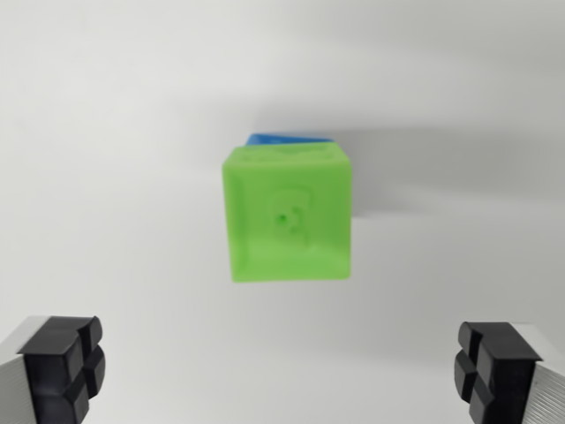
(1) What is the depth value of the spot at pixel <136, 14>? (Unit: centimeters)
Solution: 26.4
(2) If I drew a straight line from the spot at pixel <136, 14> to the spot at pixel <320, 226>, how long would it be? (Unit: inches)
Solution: 6.9
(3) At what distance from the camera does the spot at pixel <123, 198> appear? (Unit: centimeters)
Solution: 29.7
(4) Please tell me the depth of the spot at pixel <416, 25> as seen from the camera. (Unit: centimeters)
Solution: 26.5
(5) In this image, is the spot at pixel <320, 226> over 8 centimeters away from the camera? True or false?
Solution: True.
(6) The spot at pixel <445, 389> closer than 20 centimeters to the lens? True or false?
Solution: False.
